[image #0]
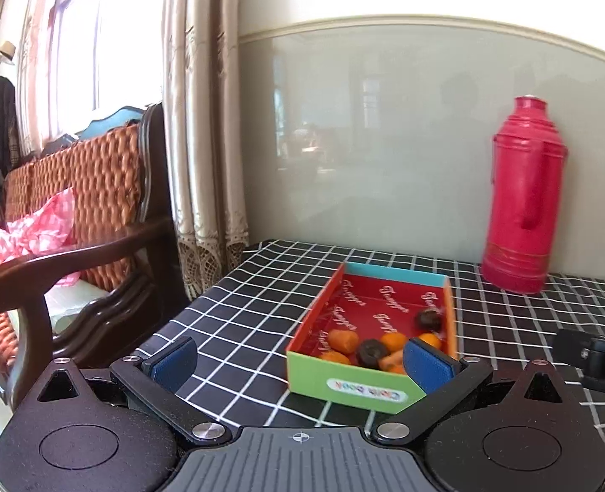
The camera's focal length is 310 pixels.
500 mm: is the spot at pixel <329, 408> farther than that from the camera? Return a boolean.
False
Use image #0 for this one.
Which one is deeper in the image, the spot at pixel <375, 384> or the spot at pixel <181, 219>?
The spot at pixel <181, 219>.
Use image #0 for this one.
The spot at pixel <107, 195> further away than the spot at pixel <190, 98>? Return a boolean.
True
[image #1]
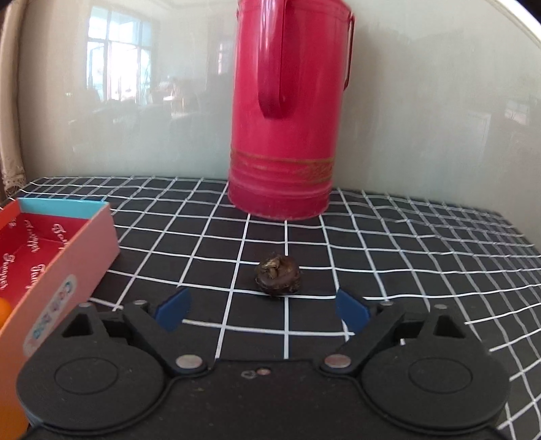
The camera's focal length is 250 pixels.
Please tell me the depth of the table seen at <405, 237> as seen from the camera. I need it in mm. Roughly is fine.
297 mm.
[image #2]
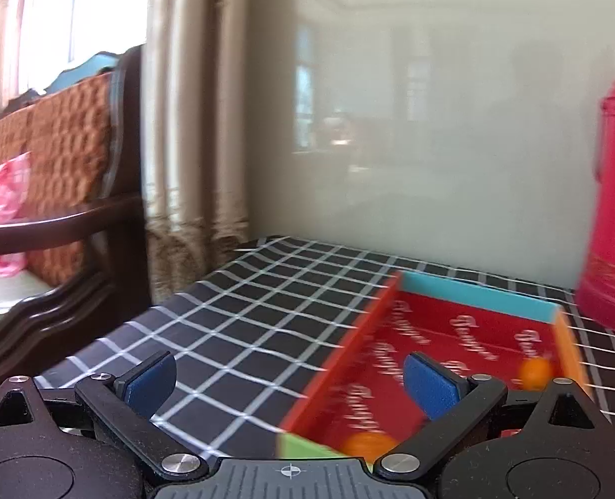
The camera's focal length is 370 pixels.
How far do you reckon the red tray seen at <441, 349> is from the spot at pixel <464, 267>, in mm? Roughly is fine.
246 mm.
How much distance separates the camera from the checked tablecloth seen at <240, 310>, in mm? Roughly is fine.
387 mm.
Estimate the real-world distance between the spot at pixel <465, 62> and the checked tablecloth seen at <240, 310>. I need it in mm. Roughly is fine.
477 mm.
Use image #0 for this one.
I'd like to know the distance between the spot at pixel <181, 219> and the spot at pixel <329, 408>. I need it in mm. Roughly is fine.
572 mm.
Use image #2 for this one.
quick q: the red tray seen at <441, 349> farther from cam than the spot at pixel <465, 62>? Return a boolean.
False
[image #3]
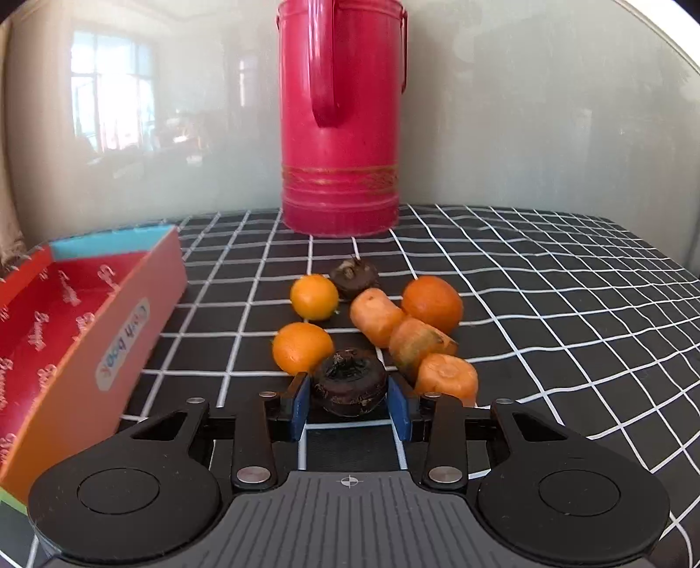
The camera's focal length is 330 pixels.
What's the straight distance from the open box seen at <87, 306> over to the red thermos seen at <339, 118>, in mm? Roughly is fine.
303 mm.
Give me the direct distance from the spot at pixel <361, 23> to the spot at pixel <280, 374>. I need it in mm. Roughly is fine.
325 mm.
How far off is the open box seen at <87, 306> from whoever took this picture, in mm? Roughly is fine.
231 mm.
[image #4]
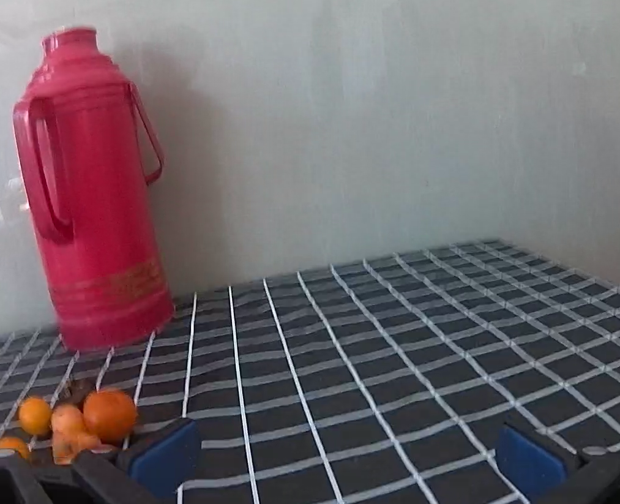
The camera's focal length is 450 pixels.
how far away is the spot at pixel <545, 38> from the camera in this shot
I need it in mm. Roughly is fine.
647 mm.
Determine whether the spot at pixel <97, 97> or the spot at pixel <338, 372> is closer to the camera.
The spot at pixel <338, 372>.
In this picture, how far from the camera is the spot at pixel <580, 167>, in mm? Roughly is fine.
712 mm.
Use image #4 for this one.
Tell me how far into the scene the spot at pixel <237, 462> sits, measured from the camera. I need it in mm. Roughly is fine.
265 mm.
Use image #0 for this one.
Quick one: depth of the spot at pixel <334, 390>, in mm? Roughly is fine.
286 mm.
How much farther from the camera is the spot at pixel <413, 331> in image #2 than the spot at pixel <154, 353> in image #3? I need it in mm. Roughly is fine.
156 mm.
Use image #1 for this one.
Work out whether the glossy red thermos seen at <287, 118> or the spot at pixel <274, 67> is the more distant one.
The glossy red thermos seen at <287, 118>.
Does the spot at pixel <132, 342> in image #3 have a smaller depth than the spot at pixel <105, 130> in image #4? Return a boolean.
True
